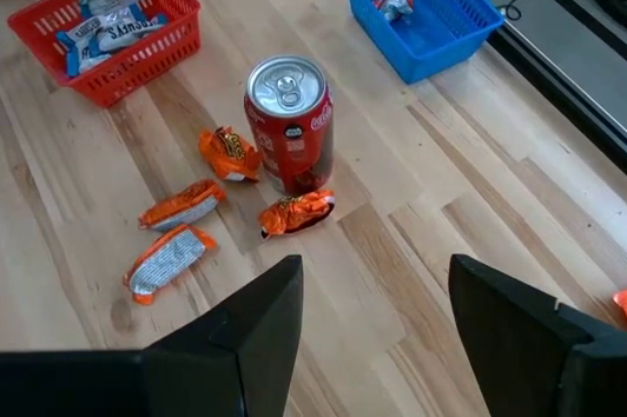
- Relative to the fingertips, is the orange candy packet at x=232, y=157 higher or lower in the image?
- In the image, the orange candy packet at x=232, y=157 appears higher than the fingertips.
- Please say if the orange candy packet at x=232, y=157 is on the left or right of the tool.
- Should be left.
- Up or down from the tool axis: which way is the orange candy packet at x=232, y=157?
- Move down.
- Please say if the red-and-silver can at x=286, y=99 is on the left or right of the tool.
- Should be left.
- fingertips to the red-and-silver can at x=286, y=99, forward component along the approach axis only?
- Roughly 0.176m.
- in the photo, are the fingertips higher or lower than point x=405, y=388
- In the photo, the fingertips appear higher than point x=405, y=388.
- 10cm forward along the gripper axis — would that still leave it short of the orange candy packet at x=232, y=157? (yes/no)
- yes
